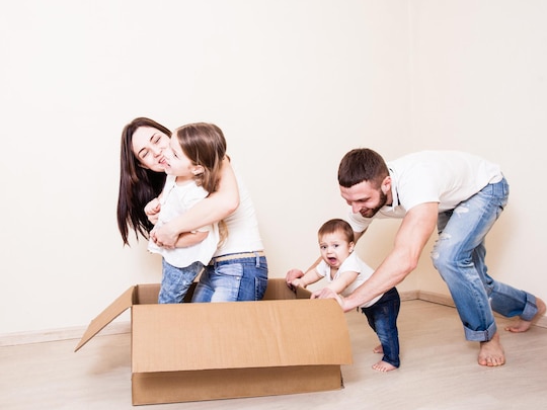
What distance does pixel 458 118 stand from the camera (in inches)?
92.3

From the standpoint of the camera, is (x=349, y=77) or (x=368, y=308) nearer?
(x=368, y=308)

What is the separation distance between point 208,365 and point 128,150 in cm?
84

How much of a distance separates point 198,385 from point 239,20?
5.58ft

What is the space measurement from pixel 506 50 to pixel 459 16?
0.37 m

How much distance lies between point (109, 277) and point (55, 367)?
1.65 ft

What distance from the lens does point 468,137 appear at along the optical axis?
228 cm

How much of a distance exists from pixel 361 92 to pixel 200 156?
4.52 feet

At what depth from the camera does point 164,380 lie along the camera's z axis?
49.6 inches

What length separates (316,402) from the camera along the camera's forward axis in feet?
4.16

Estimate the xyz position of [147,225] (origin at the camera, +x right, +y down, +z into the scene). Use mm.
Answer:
(-473, 76, 1802)

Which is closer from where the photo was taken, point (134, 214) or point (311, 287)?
point (134, 214)

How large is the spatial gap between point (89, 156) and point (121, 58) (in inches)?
17.7

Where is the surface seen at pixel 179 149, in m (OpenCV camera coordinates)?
(-0.28, -0.17, 1.46)

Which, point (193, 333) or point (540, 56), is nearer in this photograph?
point (193, 333)

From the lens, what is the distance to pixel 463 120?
7.58 feet

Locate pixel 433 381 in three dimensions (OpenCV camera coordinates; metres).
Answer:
(0.46, 0.51, 1.40)

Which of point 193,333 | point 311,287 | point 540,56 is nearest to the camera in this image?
point 193,333

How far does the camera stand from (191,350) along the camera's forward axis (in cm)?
118

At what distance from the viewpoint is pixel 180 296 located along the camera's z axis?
1.60m

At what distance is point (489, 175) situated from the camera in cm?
167

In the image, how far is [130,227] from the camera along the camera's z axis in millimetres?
2048

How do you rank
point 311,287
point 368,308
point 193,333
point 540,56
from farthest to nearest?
point 311,287, point 540,56, point 368,308, point 193,333
